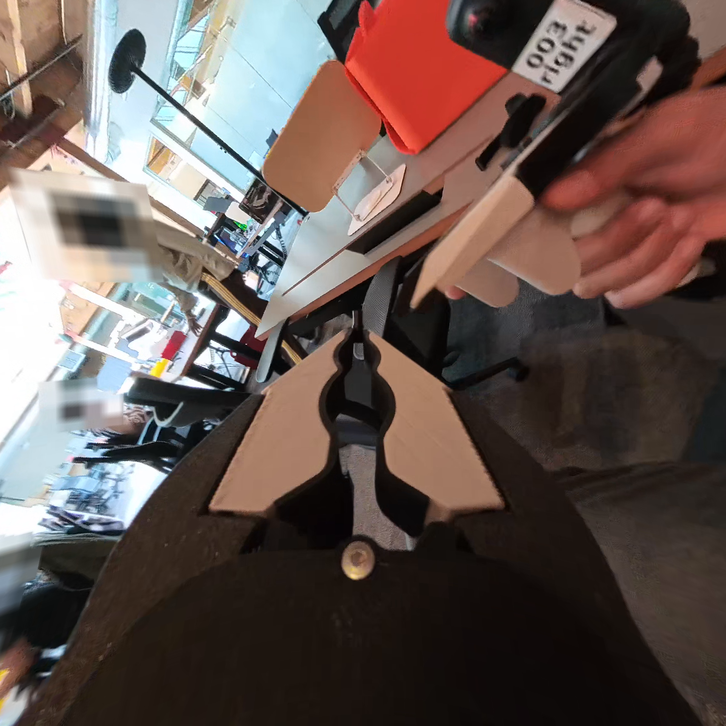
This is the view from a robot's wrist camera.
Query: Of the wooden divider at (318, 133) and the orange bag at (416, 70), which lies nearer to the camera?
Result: The orange bag.
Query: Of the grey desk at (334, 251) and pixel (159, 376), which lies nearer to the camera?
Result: The grey desk at (334, 251).
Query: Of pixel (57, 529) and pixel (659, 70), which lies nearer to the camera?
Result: Pixel (659, 70).
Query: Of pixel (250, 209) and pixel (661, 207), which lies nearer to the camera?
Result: Pixel (661, 207).
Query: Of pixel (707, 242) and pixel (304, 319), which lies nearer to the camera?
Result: Pixel (707, 242).
